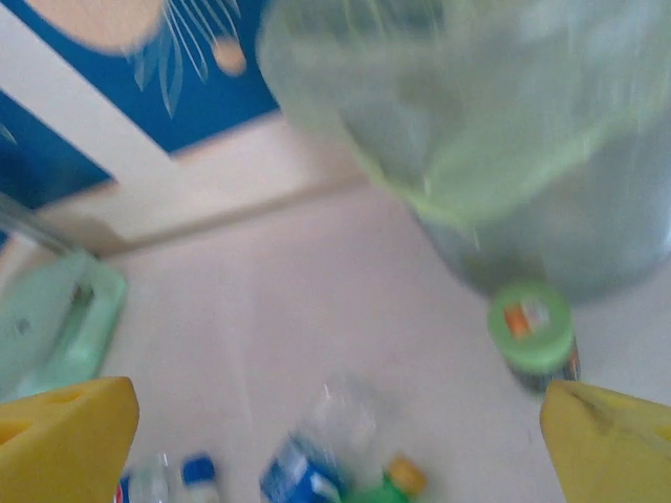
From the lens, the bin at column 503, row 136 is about 7.1 in away.
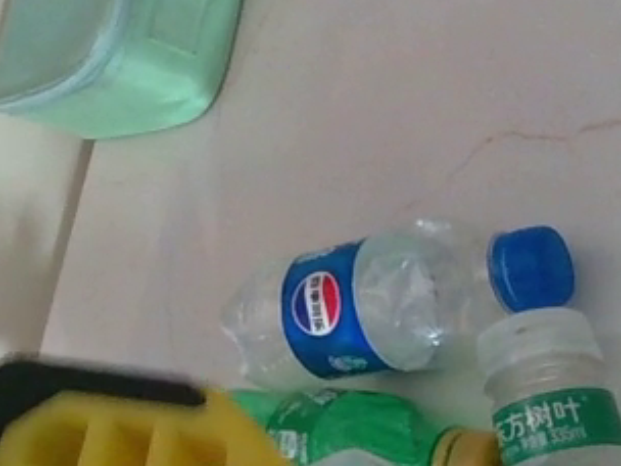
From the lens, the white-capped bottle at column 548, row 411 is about 10.1 in away.
